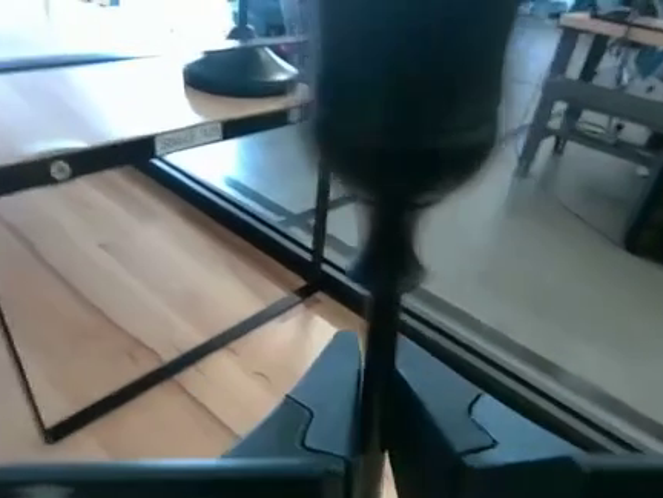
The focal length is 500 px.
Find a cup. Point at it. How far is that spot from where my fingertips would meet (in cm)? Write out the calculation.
Where the fingertips would meet: pixel (379, 358), depth: about 10.9 cm
Cup: pixel (410, 92), depth: about 6.6 cm
Forward = object depth - fingertip depth = 6.6 - 10.9 = -4.3 cm
Right of the fingertips: about 0.0 cm
Down from the fingertips: about -4.2 cm
Straight-line distance = sqrt(forward^2 + right^2 + down^2) = sqrt((-4.3)^2 + 0.0^2 + (-4.2)^2) = 6.0 cm
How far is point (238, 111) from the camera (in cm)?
25.3
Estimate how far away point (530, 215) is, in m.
2.448
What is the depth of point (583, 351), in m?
1.669
